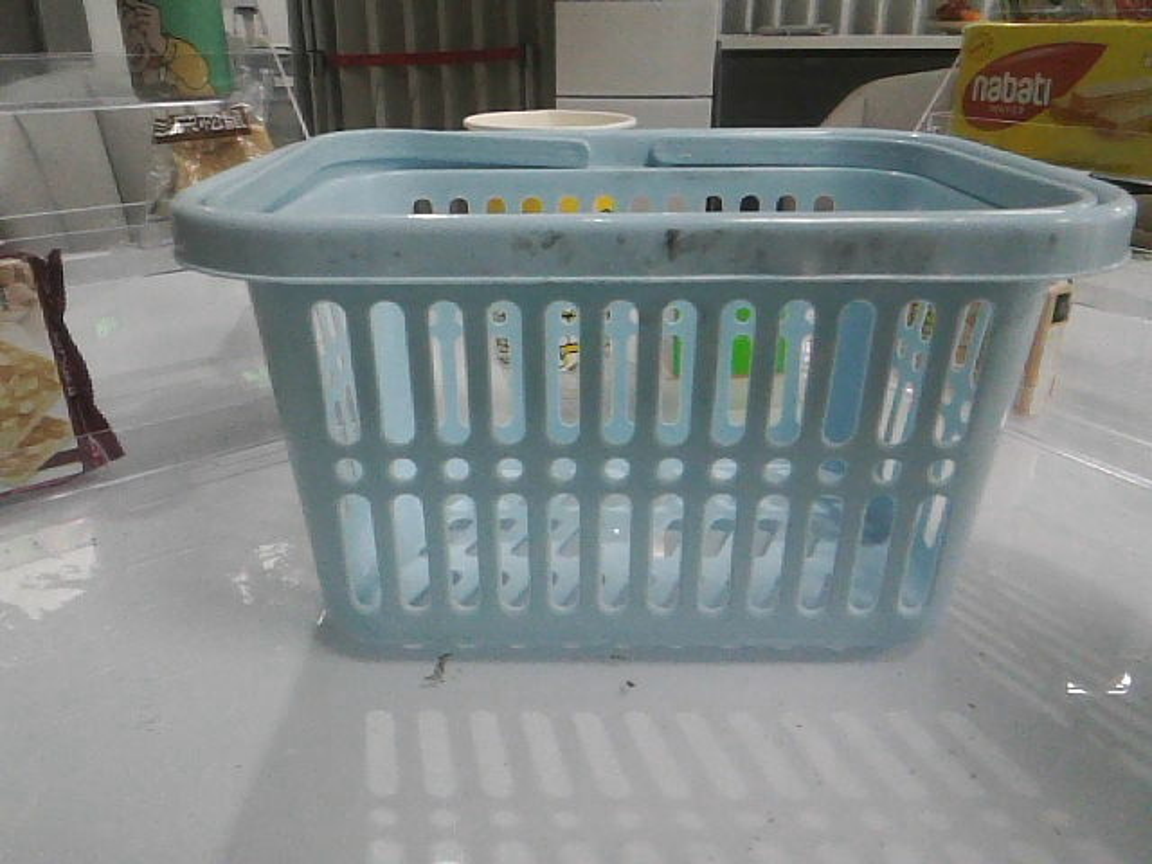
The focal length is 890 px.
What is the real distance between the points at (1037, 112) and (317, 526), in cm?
55.6
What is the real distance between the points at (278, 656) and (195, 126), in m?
0.365
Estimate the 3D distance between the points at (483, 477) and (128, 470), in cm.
29.7
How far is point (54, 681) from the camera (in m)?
0.349
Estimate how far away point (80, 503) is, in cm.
47.8
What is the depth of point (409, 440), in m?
0.310
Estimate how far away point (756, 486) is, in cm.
31.6
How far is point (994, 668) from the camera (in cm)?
35.3
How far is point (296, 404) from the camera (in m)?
0.309
